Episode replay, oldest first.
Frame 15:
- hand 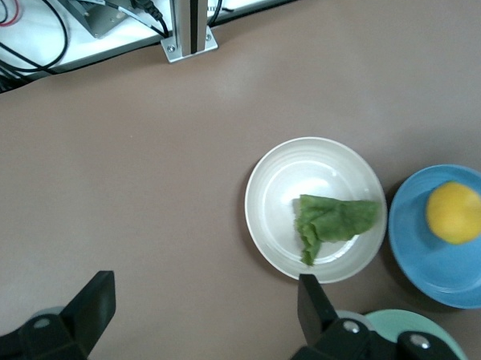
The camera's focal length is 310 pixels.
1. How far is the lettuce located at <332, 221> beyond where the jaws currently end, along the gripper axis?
25.3 centimeters
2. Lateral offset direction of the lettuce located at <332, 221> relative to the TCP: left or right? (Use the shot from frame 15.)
right
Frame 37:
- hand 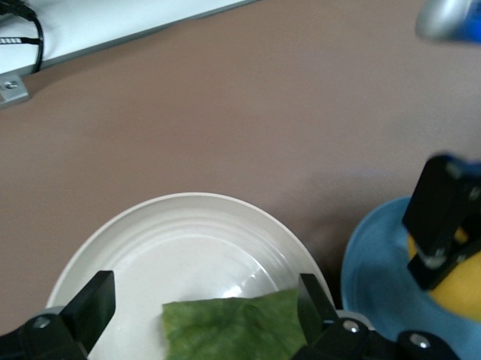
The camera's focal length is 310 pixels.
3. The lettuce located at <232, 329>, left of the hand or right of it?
right
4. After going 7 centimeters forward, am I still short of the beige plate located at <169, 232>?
yes
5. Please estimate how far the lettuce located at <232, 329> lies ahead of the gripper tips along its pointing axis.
3.9 centimeters
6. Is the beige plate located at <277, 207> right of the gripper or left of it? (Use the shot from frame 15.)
right
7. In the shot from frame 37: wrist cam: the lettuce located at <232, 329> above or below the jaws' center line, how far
down 4.7 centimeters
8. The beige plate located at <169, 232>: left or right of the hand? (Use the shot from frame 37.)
left
